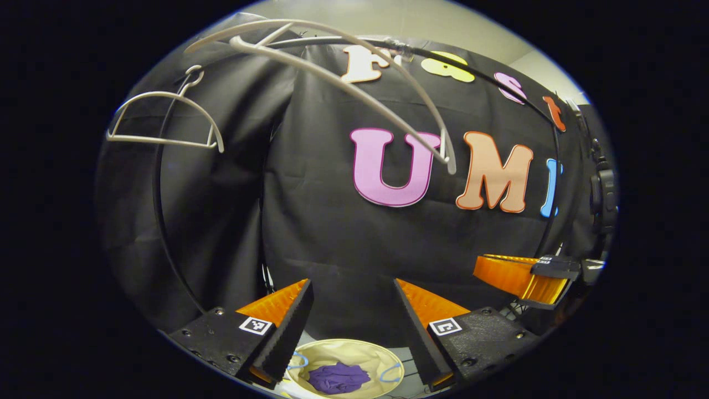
depth from camera for point <500, 237>
I need it in cm. No need to be exact. Reply in plain English. Answer: Looking through the camera, point <500, 237> is about 45 cm away.
the depth at point <443, 317>? I need it in cm. No need to be exact. Reply in plain English. Answer: From the viewpoint of this photo, point <443, 317> is 8 cm away.
Is the separation between point <303, 142> and the camera under 42 cm? Answer: No
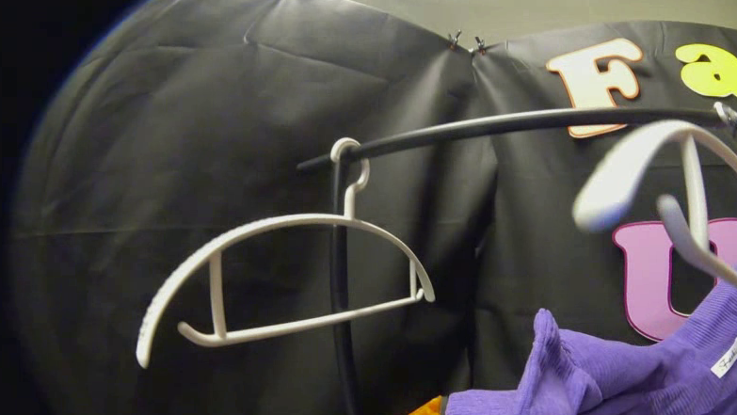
depth from camera for the black rail located at <510, 123>
I need it in cm. No need to be exact. Reply in plain English. Answer: Looking through the camera, the black rail located at <510, 123> is about 21 cm away.
the depth at the black upright post located at <341, 263>? I need it in cm. No need to be exact. Reply in plain English. Answer: From the viewpoint of this photo, the black upright post located at <341, 263> is 28 cm away.
Is the separation between point <404, 151> and the camera under 100 cm? Answer: Yes
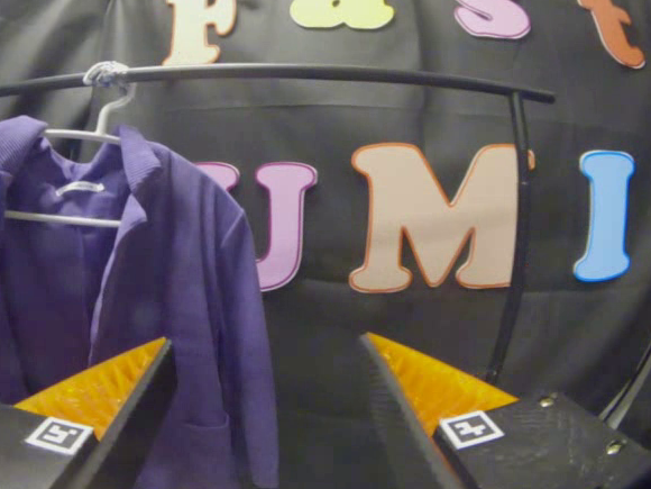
depth from camera for point <29, 37>
I need it in cm. No need to be exact. Reply in plain English. Answer: Looking through the camera, point <29, 37> is about 49 cm away.
the depth at point <277, 210>? I need it in cm. No need to be exact. Reply in plain English. Answer: From the viewpoint of this photo, point <277, 210> is 68 cm away.
Is the separation between point <531, 297> and the camera under 90 cm? Answer: Yes
